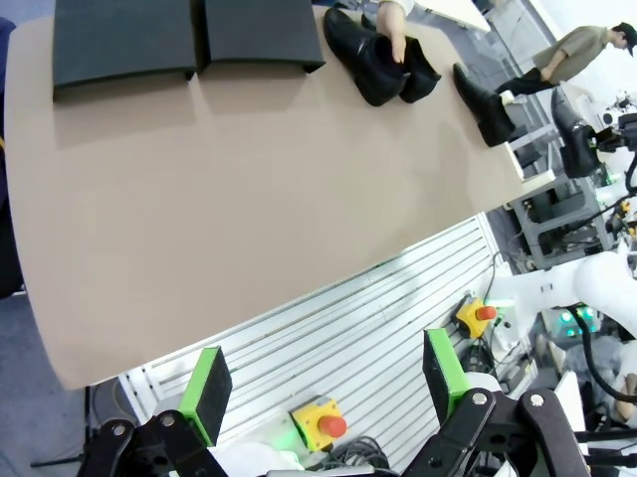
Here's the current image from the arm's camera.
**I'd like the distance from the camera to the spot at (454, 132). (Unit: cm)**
85.4 centimeters

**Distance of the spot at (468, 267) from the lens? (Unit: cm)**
95.6 centimeters

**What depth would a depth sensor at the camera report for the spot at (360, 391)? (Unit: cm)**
69.6 centimeters

